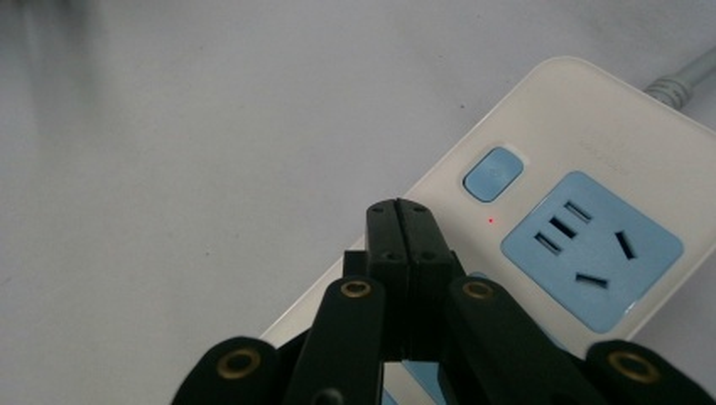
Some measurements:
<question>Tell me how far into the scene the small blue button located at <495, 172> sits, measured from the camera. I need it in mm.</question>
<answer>Around 112 millimetres.</answer>
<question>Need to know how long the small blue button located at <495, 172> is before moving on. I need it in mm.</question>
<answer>Somewhere around 18 millimetres.</answer>
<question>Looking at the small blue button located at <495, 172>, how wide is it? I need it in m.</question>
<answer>About 0.011 metres, judging by the image.</answer>
